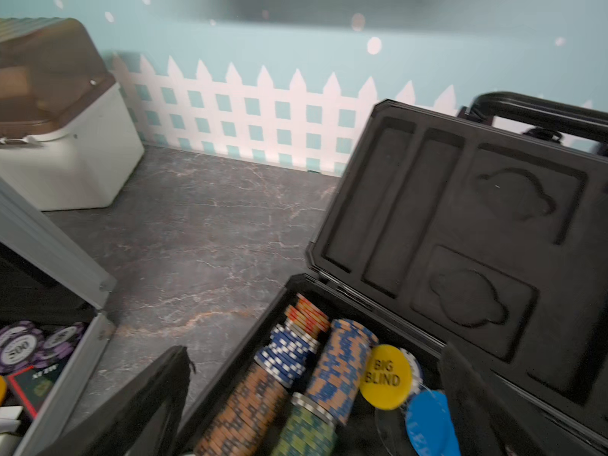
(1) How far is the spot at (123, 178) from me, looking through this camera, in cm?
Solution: 46.6 centimetres.
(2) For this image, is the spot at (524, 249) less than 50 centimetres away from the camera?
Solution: Yes.
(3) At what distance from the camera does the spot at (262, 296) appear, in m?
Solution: 0.329 metres.
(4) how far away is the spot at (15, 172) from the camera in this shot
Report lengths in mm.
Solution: 374 millimetres.
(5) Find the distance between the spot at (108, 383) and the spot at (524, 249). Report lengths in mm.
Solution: 424 millimetres.
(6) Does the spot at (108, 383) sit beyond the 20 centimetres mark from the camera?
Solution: Yes.
